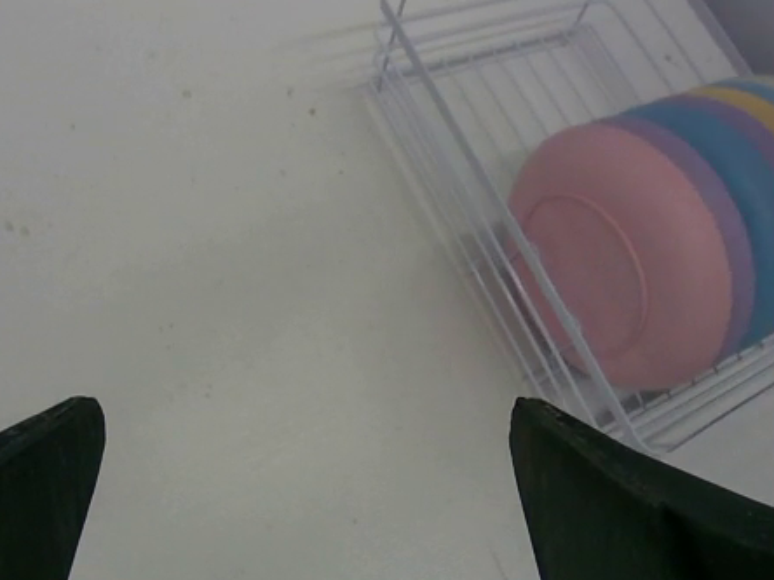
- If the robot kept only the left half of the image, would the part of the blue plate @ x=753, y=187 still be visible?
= no
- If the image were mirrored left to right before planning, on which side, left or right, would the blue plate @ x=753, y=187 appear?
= left
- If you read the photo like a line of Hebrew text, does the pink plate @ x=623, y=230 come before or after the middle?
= before
